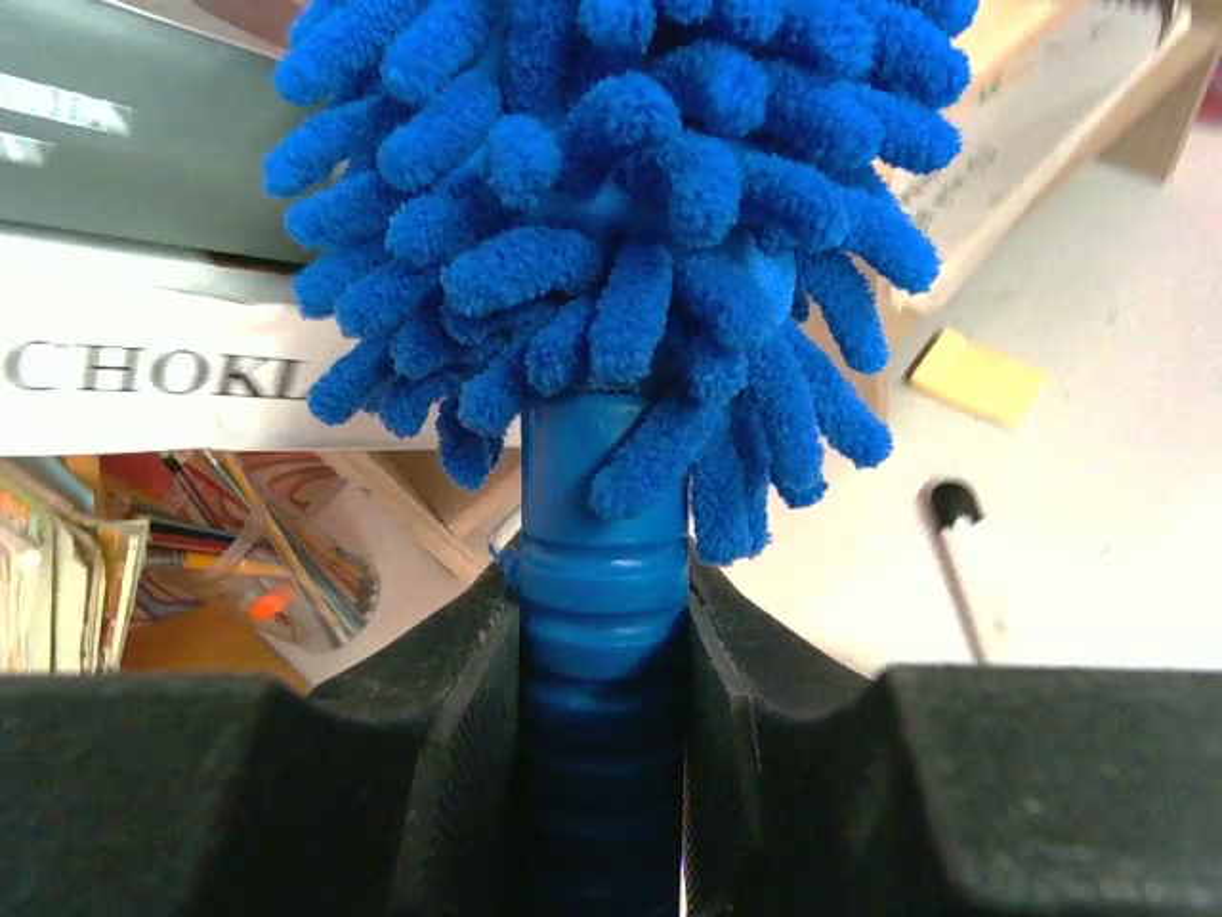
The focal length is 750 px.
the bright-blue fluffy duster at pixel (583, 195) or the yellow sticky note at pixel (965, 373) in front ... the bright-blue fluffy duster
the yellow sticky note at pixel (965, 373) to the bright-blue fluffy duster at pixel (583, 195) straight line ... 51.1 centimeters
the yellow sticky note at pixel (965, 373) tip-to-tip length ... 7.9 centimeters
